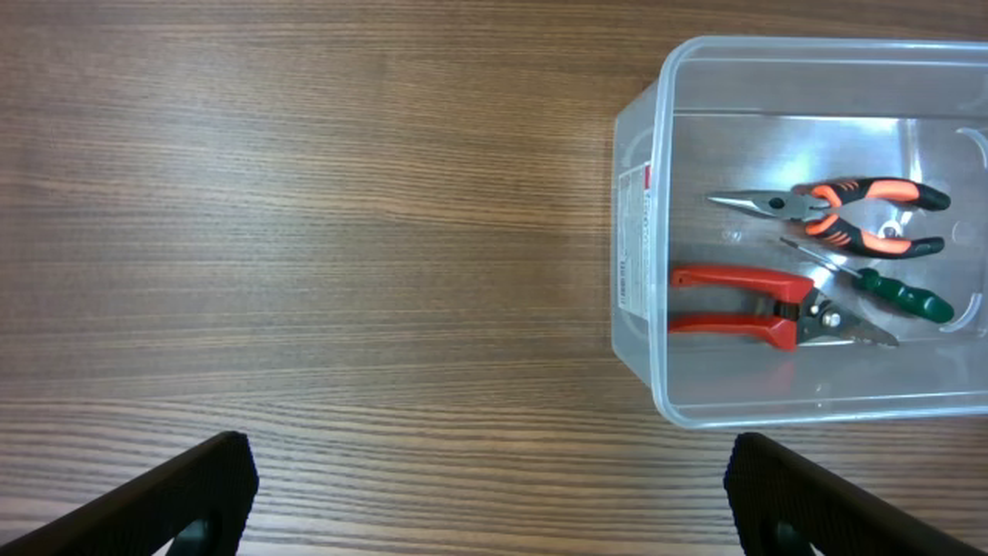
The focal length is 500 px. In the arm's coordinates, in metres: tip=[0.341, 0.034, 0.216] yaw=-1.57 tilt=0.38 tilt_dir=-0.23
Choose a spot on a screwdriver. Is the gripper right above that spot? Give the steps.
Screwdriver: at (914, 300)
Spot straight below the gripper: (462, 300)
Gap right in the picture ≈ 0.312 m
Gap up in the picture ≈ 0.000 m
Picture right, in the arm's axes = (cos(yaw), sin(yaw)) = (cos(-1.57), sin(-1.57)) = (0.001, -1.000)
Picture up, in the arm's axes = (-sin(yaw), cos(yaw)) = (1.000, 0.001)
Move = gap right · picture right + gap up · picture up = 0.312 · (0.001, -1.000) + 0.000 · (1.000, 0.001) = (0.000, -0.312) m
Goal = tip + move = (0.341, 0.034) + (0.000, -0.312) = (0.341, -0.278) m
Distance to move = √(0.000² + (-0.312)²) = 0.312 m
Lined up (within 0.02 m)? 0.312 ≥ 0.02, so no
